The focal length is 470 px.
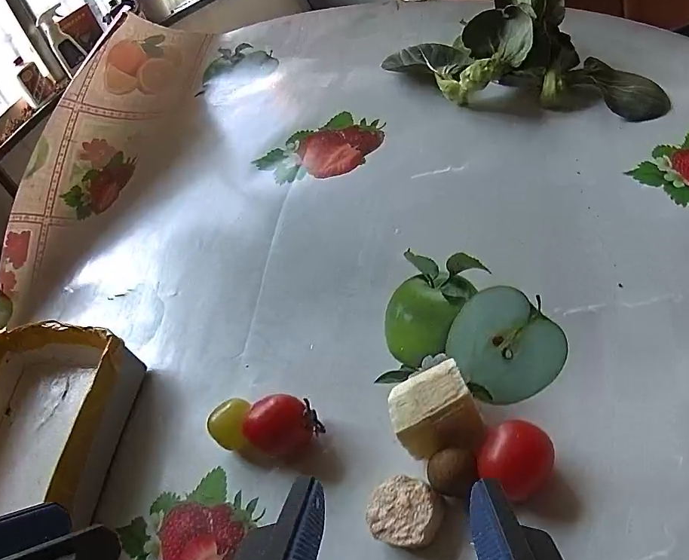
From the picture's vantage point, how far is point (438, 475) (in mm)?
164

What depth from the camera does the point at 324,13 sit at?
0.42 meters

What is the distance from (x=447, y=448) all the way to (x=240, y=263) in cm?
18.4

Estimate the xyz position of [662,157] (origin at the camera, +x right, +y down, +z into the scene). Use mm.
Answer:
(197, -89, 241)

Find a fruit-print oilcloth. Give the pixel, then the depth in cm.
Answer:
[644, 272], 20.3 cm

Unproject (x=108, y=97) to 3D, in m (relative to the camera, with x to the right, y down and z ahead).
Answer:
(-0.258, -0.209, 0.435)

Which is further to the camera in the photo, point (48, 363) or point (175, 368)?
point (48, 363)

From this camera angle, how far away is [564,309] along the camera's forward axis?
0.21 m

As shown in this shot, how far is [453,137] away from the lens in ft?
0.98

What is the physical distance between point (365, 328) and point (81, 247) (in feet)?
1.06

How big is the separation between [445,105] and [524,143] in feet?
0.23

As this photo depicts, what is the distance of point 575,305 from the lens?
0.21m

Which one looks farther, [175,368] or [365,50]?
[365,50]

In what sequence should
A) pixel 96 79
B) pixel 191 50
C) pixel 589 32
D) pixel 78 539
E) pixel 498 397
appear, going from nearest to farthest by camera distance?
1. pixel 78 539
2. pixel 498 397
3. pixel 589 32
4. pixel 96 79
5. pixel 191 50

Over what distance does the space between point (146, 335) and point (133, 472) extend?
0.10 m

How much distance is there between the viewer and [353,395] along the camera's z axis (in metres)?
0.22

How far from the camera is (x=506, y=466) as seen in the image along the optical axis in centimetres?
15.2

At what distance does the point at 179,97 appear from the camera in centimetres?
44.9
